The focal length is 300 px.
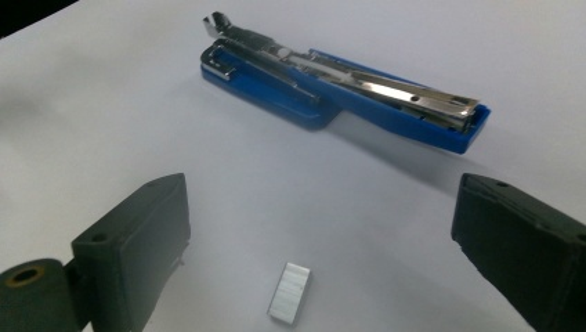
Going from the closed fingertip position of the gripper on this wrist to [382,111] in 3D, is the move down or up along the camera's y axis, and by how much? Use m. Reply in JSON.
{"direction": "up", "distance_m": 0.035}

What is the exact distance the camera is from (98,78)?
0.294 metres

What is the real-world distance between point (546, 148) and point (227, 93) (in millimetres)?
209

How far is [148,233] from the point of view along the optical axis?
0.227 ft

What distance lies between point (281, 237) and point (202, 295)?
0.048 metres

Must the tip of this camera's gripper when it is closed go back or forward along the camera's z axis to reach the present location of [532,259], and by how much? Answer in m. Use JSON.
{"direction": "back", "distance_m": 0.047}

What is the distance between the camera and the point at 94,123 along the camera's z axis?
0.250 metres

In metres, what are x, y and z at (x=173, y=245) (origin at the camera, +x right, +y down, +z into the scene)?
(-0.033, 0.022, 0.083)

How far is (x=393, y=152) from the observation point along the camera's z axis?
176mm

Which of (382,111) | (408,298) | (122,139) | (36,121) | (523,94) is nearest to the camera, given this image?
(408,298)

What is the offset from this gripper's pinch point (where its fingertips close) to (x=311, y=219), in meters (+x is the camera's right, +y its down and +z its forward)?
(0.001, 0.022, 0.049)

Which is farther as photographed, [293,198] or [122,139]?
[122,139]

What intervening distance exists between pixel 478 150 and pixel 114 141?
0.822 feet

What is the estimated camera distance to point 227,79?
23.2 cm

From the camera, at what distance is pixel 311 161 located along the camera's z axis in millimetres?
184

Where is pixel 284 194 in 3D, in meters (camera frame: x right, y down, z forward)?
(-0.005, 0.017, 0.174)

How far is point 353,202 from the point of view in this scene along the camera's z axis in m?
0.162

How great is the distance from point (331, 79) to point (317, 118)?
0.026 m

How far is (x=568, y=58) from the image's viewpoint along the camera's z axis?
19.1 cm

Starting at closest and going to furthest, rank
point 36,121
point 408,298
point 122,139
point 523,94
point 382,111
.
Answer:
point 408,298 < point 382,111 < point 523,94 < point 122,139 < point 36,121

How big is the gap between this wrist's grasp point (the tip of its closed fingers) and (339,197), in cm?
5.7

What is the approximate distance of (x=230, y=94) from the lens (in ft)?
0.778

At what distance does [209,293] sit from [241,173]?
0.236 ft

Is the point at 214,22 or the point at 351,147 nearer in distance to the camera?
the point at 351,147

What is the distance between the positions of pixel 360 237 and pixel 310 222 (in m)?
0.027

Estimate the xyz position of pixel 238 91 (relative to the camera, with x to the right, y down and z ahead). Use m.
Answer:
(-0.041, -0.055, 0.227)

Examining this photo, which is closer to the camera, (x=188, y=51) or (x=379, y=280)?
(x=379, y=280)
